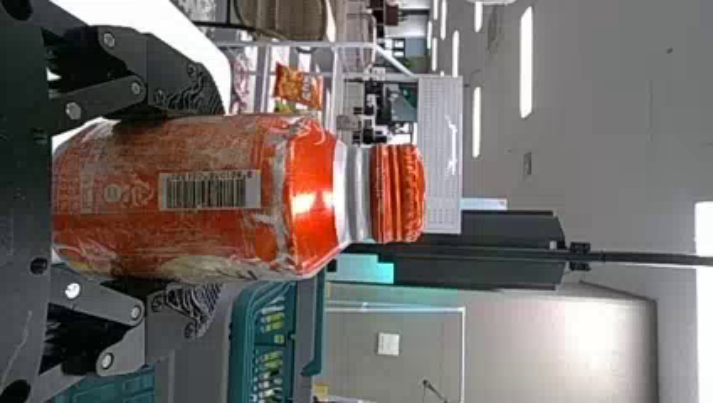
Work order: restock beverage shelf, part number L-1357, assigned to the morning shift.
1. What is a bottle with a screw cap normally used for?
It is normally used for holding a drink or another liquid.
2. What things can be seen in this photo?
The photo shows a black gripper, an orange bottle, an orange snack bag, a teal bin, a white perforated panel and ceiling lights.
3. Which is the far one, point x=616, y=204 or the orange bottle near x=227, y=197? Use a full sentence.
In terms of distance to the camera, between point x=616, y=204 and the orange bottle near x=227, y=197 the larger belongs to point x=616, y=204.
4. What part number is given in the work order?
The part number in the work order is L-1357.
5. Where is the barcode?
The barcode is on the label of the item held in the gripper.
